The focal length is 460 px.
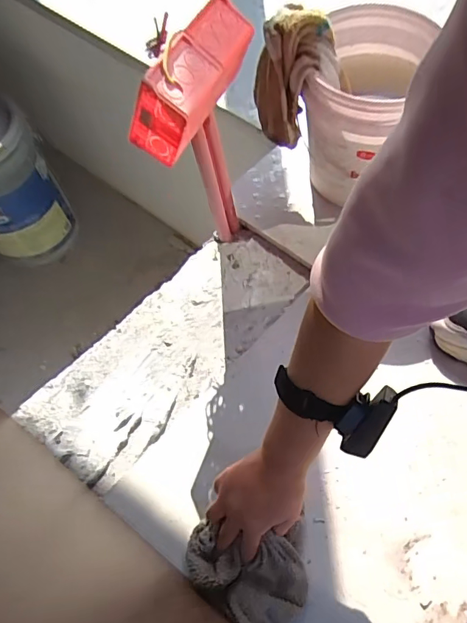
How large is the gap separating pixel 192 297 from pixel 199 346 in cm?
8.8

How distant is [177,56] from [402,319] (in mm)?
368

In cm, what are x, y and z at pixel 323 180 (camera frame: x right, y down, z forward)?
(15.1, -19.2, 76.3)

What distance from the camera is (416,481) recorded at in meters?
0.512

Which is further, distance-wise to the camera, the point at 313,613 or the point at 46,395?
the point at 46,395

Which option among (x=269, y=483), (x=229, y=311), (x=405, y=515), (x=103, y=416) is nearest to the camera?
(x=269, y=483)

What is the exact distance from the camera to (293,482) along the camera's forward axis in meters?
0.440

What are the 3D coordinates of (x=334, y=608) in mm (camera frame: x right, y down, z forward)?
(113, 340, 449)

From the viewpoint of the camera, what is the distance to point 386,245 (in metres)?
0.276

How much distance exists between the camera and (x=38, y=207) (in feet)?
5.096

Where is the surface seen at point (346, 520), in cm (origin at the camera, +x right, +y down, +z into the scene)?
(13.8, 25.9, 50.4)

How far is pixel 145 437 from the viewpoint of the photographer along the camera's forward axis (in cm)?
62.8

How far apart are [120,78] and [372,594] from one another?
1.193 metres

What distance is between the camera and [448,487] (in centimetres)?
50.1

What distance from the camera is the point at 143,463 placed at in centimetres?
60.8

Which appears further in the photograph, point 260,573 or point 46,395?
point 46,395

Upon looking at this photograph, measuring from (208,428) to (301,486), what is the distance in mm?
191

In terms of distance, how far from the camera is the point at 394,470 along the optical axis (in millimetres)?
523

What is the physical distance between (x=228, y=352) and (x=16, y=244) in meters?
1.055

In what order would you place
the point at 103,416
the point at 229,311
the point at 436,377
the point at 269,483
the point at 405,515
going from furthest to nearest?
the point at 229,311 > the point at 103,416 > the point at 436,377 > the point at 405,515 > the point at 269,483

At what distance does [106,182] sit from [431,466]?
153.0 cm

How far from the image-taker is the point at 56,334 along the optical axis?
151.7cm

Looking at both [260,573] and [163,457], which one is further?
[163,457]
